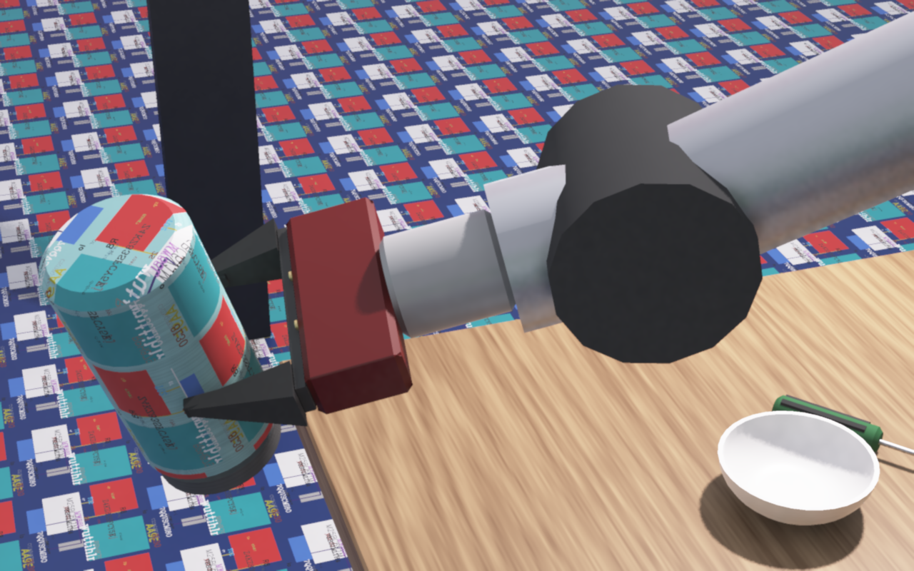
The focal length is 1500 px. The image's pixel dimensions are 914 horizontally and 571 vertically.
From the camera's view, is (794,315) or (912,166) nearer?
(912,166)

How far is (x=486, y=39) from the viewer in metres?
3.496

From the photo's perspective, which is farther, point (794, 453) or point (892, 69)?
point (794, 453)

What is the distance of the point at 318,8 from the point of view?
11.974ft

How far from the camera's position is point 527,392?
3.570ft

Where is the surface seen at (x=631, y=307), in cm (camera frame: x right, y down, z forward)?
(8.1, 1.0, 69.5)

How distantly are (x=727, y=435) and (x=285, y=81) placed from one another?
2.416 m

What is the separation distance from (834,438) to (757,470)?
55mm

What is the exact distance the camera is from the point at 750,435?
3.320 feet

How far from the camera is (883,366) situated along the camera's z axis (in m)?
1.120

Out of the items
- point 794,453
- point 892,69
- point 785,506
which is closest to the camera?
point 892,69

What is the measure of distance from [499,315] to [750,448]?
148.4 centimetres

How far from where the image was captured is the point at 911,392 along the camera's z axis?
1092 millimetres

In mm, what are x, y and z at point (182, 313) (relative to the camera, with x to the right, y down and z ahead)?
(-125, 13, 685)

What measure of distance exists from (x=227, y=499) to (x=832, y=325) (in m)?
1.130

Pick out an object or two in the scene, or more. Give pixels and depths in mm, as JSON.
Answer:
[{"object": "bowl", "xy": [797, 467], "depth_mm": 1010}]

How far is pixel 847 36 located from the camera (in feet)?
11.590

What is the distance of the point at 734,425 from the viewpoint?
1.002 m
